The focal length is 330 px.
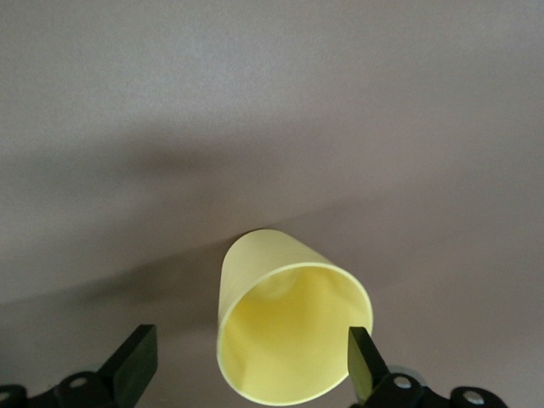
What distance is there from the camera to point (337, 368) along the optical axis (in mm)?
177

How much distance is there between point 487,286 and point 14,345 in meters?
0.377

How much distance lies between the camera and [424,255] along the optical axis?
274 millimetres

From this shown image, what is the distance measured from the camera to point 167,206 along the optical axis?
21.2 cm

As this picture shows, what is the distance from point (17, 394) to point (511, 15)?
1.122 ft

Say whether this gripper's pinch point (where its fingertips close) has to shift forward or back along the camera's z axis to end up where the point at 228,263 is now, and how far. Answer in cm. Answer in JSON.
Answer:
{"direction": "forward", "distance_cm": 4.5}

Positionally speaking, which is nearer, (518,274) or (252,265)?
(252,265)

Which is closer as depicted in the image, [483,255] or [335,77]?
[335,77]

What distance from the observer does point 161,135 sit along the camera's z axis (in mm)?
200

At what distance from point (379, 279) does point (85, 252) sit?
0.711ft

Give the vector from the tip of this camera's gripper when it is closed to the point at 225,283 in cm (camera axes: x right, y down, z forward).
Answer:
(-1.7, -2.0, 2.1)

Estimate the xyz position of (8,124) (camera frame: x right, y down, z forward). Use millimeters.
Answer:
(-147, -46, 180)

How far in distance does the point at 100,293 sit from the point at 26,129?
109 mm

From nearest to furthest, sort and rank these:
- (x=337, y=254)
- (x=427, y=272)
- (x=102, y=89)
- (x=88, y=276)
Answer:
(x=102, y=89), (x=88, y=276), (x=337, y=254), (x=427, y=272)

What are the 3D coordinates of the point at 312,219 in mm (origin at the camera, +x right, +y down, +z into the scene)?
(27, 9, 240)

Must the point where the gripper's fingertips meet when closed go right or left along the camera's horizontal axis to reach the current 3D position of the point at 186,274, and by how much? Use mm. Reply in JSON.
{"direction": "left", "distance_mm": 51}

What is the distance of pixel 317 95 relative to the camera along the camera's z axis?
0.217 metres

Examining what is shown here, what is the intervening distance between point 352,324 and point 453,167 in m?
0.157

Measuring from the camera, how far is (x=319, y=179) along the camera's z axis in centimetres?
23.3

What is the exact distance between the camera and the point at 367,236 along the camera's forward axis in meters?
0.255

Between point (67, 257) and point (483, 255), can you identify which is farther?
point (483, 255)

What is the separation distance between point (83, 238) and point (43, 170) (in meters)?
0.046

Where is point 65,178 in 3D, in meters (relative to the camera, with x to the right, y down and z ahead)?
(-0.124, -0.017, 0.194)

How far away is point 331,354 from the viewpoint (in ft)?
0.607

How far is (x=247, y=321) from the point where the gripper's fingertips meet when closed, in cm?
5.5

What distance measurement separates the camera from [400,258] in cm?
26.9

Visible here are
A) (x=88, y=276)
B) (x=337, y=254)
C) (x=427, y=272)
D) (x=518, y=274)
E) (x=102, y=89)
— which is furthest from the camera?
(x=518, y=274)
